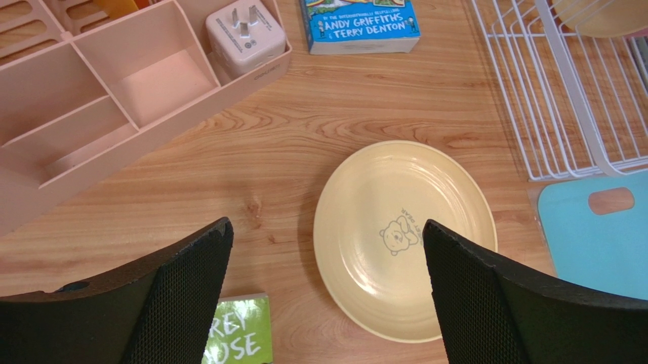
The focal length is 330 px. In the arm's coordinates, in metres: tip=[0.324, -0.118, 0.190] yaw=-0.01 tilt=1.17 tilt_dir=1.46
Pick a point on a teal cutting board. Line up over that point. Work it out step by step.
Teal cutting board: at (597, 243)
Where the gripper would land: (285, 255)
Offset right in the picture ≈ 0.397 m
Offset up in the picture ≈ 0.024 m
Picture right, in the arm's axes = (cos(yaw), sin(yaw)) = (cos(-0.01), sin(-0.01)) = (1.000, -0.010)
Picture up, in the arm's axes = (-sin(yaw), cos(yaw)) = (0.010, 1.000)
Move = offset right * picture right + offset up * picture up = 0.397 * (1.000, -0.010) + 0.024 * (0.010, 1.000) = (0.397, 0.020) m
Goal = tip + move = (0.324, -0.118) + (0.397, 0.020) = (0.721, -0.098) m
Length of the move = sqrt(0.397^2 + 0.020^2) = 0.398 m
Lined up to begin with (within 0.02 m)? 0.398 >= 0.02, so no
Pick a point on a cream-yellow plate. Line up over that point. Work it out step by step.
Cream-yellow plate: at (399, 185)
Where the gripper would land: (285, 255)
Offset right in the picture ≈ 0.120 m
Offset up in the picture ≈ 0.077 m
Picture right, in the arm's axes = (cos(yaw), sin(yaw)) = (cos(-0.01), sin(-0.01)) = (1.000, -0.010)
Picture up, in the arm's axes = (-sin(yaw), cos(yaw)) = (0.010, 1.000)
Move = offset right * picture right + offset up * picture up = 0.120 * (1.000, -0.010) + 0.077 * (0.010, 1.000) = (0.121, 0.076) m
Goal = tip + move = (0.324, -0.118) + (0.121, 0.076) = (0.445, -0.042) m
Length of the move = sqrt(0.121^2 + 0.076^2) = 0.143 m
Lined up to begin with (within 0.02 m)? 0.143 >= 0.02, so no
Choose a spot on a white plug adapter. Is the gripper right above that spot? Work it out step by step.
White plug adapter: at (246, 33)
Where the gripper would land: (285, 255)
Offset right in the picture ≈ -0.052 m
Offset up in the picture ≈ 0.190 m
Picture right, in the arm's axes = (cos(yaw), sin(yaw)) = (cos(-0.01), sin(-0.01)) = (1.000, -0.010)
Picture up, in the arm's axes = (-sin(yaw), cos(yaw)) = (0.010, 1.000)
Move = offset right * picture right + offset up * picture up = -0.052 * (1.000, -0.010) + 0.190 * (0.010, 1.000) = (-0.050, 0.191) m
Goal = tip + move = (0.324, -0.118) + (-0.050, 0.191) = (0.274, 0.073) m
Length of the move = sqrt((-0.050)^2 + 0.191^2) = 0.197 m
Lined up (within 0.02 m)? 0.197 >= 0.02, so no
